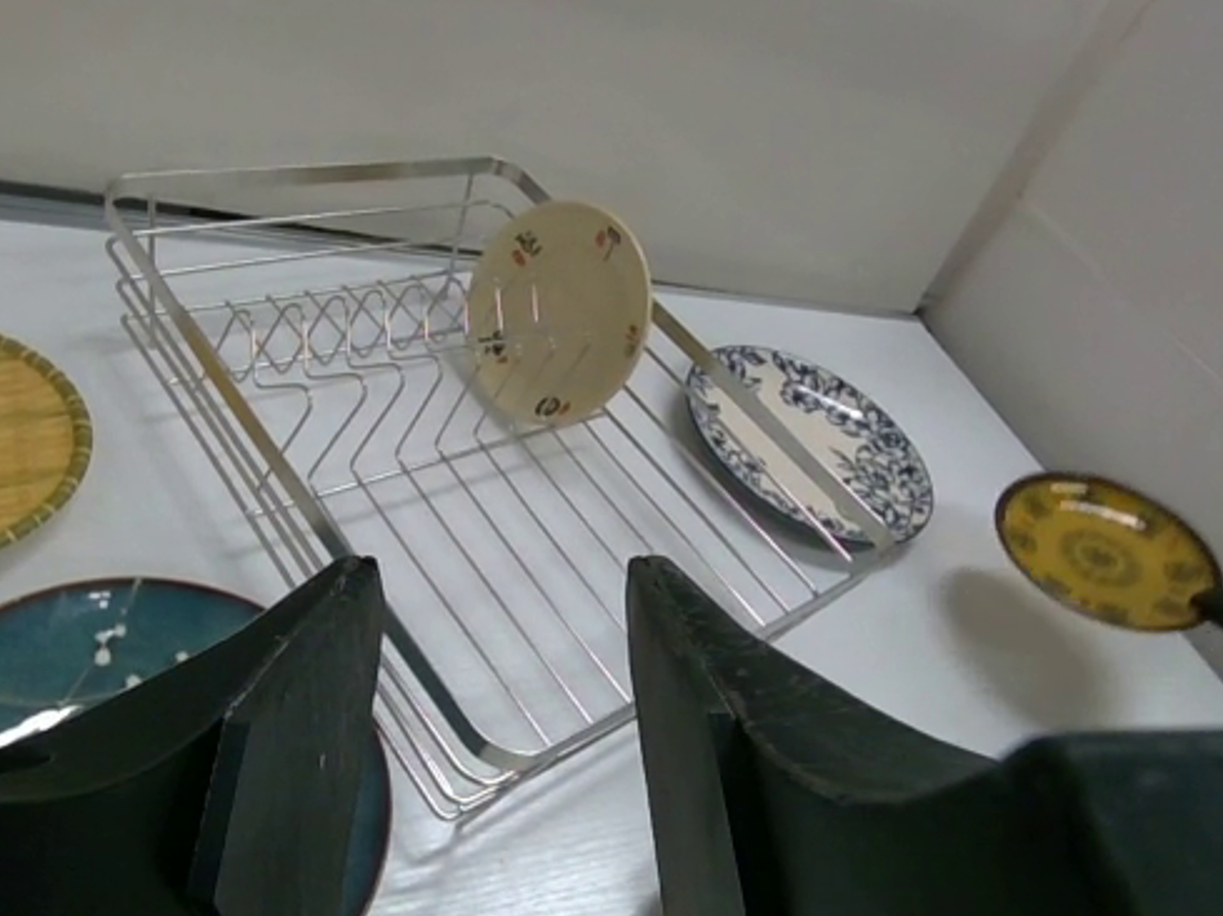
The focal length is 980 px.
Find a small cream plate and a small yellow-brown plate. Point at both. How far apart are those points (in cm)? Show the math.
Small cream plate: at (561, 289), depth ≈ 64.5 cm
Small yellow-brown plate: at (1089, 539), depth ≈ 67.6 cm
Difference across the image ≈ 40.4 cm
Depth difference = 67.6 - 64.5 = 3.1 cm
Total distance = √(difference across the image² + depth difference²) = √(40.4² + 3.1²) = 40.5 cm
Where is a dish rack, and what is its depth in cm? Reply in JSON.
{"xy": [316, 356], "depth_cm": 67.1}
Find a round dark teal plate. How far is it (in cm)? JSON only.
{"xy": [56, 651], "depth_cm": 44.0}
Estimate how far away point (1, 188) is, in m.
0.68
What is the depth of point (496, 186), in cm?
81.4
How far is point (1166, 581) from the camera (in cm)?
64.2
